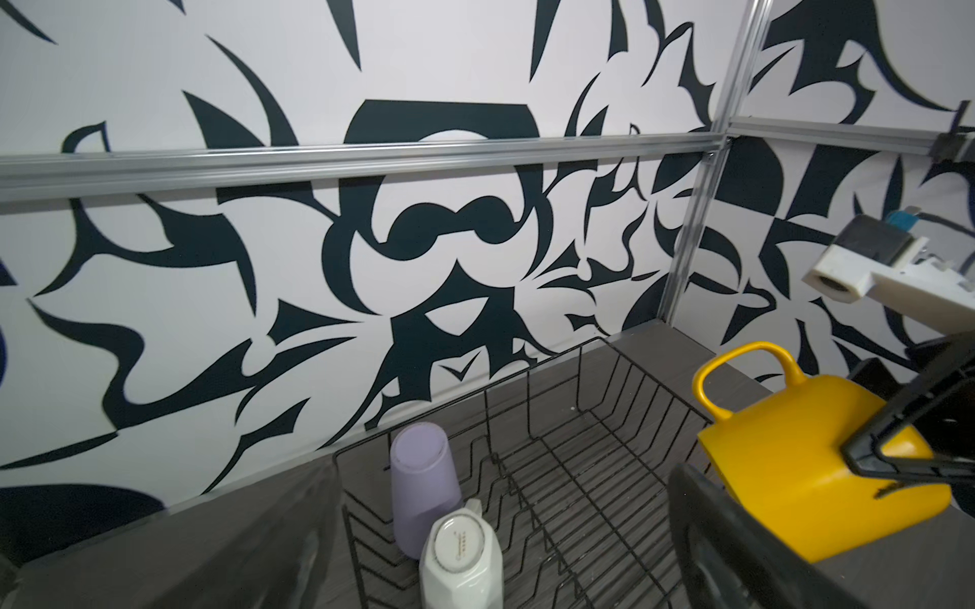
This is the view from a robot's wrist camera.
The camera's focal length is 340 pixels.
What's the range from the camera to the yellow mug at pixel (773, 445)? In cm, please. -> It's about 20 cm away.
What advance is still needed to bring the fingertips level with the lilac tumbler at pixel (421, 460)? In cm, please. -> Around 17 cm forward.
hmm, the yellow mug at pixel (773, 445)... left of my hand or right? -> Right.
